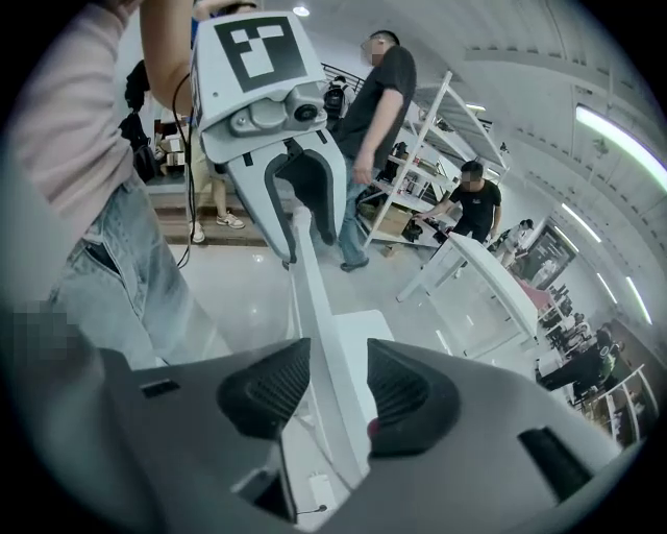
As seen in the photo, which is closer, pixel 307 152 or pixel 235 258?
pixel 307 152

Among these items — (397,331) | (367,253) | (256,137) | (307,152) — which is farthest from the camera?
(367,253)

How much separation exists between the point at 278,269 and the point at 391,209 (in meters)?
1.388

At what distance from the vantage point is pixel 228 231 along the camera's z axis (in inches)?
48.01

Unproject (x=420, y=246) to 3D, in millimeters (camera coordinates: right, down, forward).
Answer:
(1448, -257, 2477)

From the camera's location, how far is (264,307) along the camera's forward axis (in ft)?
3.232

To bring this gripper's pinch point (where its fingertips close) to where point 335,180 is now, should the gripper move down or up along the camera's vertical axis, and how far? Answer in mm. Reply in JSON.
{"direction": "up", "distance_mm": 129}

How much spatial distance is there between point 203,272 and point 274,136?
1.297 meters

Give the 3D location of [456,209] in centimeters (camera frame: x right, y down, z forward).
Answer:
(220.0, -95.4, 234.6)

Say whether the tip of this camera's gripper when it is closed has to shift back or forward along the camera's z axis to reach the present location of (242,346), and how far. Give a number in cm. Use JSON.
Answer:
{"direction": "forward", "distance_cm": 66.4}

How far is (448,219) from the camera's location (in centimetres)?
206.9

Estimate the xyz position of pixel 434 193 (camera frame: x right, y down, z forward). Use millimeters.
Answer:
(3758, -2608, 5136)

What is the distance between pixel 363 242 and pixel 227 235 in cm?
149.3

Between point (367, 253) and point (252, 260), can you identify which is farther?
point (367, 253)

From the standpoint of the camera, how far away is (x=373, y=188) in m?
1.761

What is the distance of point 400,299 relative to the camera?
138.5cm

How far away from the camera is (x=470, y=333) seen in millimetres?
1355

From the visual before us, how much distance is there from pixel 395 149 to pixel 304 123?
1.921 m

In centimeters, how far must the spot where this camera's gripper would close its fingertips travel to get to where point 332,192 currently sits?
12.3

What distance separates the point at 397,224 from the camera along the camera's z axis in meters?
1.838

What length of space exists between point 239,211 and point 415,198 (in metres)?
2.277

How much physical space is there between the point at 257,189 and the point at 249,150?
0.031 meters

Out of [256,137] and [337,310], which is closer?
[256,137]

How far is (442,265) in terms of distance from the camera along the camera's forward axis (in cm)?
226.5

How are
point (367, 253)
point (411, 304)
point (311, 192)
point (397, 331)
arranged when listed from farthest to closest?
point (367, 253)
point (411, 304)
point (397, 331)
point (311, 192)

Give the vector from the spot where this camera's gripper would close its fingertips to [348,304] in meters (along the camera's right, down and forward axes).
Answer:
(0.110, 0.285, 1.113)

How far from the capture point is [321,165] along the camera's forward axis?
0.133 m
